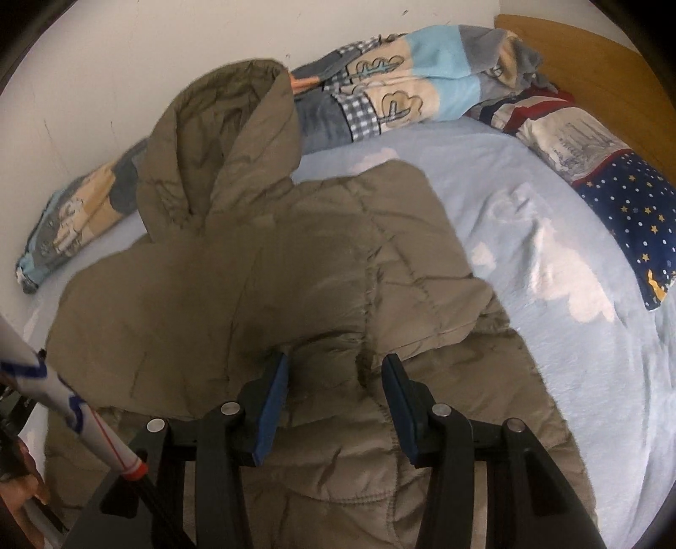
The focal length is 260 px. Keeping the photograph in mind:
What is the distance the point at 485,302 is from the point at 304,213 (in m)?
0.162

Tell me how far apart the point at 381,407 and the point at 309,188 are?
0.261 metres

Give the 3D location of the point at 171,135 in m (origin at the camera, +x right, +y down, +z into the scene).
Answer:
(-0.223, -0.214, 0.257)

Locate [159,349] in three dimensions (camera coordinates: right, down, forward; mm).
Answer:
(-113, 38, 138)

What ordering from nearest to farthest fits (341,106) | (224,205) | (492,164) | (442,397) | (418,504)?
(418,504) → (442,397) → (224,205) → (492,164) → (341,106)

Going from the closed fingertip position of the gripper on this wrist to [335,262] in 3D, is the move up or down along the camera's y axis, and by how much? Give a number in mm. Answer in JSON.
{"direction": "up", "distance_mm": 55}

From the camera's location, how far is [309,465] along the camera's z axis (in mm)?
114

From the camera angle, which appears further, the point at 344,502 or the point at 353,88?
the point at 353,88

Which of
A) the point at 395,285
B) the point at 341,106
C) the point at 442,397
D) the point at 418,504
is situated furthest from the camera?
the point at 341,106

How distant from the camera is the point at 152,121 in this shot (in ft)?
2.089

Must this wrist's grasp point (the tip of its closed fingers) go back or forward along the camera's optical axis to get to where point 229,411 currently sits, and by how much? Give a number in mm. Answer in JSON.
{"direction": "back", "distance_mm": 58}

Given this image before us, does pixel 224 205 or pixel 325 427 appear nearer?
pixel 325 427

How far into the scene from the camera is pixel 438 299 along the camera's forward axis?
0.487 ft

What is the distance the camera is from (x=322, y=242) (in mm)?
183

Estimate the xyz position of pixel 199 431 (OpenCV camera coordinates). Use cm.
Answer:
(-4.0, 4.1, 6.1)

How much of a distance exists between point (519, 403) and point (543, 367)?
0.067 metres

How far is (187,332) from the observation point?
0.146 metres

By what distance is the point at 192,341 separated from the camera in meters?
0.143

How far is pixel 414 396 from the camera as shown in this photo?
81 mm

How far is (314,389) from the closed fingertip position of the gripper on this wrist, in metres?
0.021

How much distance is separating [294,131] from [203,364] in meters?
0.315

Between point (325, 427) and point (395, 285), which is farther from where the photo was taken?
point (395, 285)

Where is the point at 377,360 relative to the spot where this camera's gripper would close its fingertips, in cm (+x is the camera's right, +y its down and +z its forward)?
(2.3, 0.2, 0.9)

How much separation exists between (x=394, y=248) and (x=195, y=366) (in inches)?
5.80

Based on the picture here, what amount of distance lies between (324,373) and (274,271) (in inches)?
3.00

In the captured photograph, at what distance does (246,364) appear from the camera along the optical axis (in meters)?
0.135

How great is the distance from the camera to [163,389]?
0.125m
